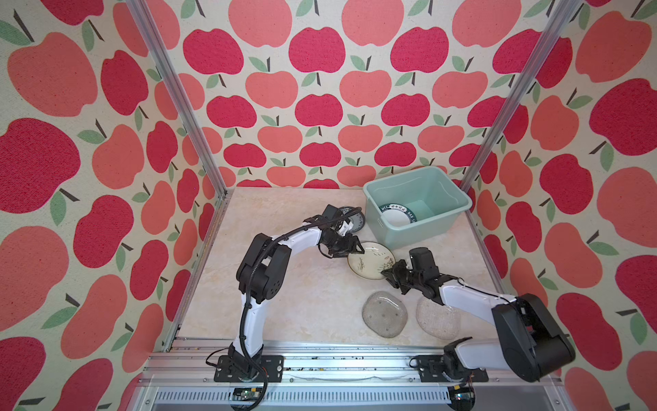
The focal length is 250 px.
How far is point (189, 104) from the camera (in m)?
0.935
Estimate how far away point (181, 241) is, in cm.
91.7
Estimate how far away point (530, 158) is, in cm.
84.8
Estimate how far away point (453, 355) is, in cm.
66.5
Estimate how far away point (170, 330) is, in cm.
87.8
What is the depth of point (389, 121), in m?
1.011
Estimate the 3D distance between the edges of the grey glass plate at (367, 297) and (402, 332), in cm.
15.2
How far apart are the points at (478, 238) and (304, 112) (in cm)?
92.0
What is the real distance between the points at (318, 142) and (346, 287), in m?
0.609
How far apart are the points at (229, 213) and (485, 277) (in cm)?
110.6
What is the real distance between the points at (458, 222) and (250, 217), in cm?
93.2
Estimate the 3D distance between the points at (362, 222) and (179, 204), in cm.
72.3
